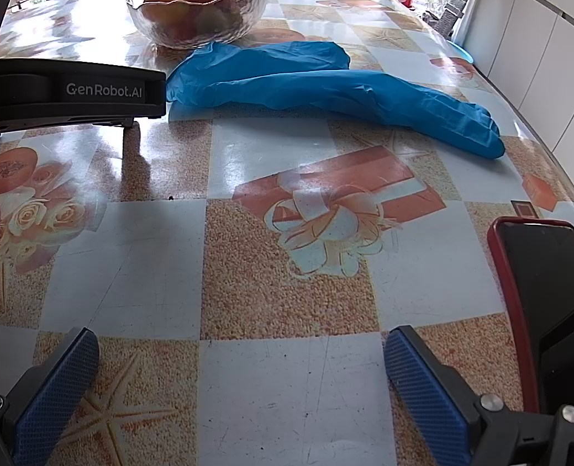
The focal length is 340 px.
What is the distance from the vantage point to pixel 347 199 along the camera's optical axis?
157 mm

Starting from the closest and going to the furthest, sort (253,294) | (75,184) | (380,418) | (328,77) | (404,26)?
(380,418) → (253,294) → (75,184) → (328,77) → (404,26)

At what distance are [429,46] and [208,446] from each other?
14.83 inches

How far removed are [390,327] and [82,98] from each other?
0.139 metres

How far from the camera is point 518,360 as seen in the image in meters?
0.116

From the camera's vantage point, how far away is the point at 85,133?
0.171 meters

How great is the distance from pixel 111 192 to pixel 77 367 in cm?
9.0

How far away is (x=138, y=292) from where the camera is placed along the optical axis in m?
0.118

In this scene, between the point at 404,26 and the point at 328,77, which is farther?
the point at 404,26

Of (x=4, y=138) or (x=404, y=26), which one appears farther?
(x=404, y=26)

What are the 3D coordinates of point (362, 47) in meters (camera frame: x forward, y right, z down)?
(0.273, 0.074, -0.168)

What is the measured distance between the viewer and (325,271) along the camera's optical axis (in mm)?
133

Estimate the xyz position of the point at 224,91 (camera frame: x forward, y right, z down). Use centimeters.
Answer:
(18.2, -3.4, -8.2)

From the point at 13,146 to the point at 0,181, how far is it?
0.034m

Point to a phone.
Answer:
(564, 338)

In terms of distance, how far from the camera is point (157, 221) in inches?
5.45

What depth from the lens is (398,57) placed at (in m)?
0.268

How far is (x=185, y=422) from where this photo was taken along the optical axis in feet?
0.307
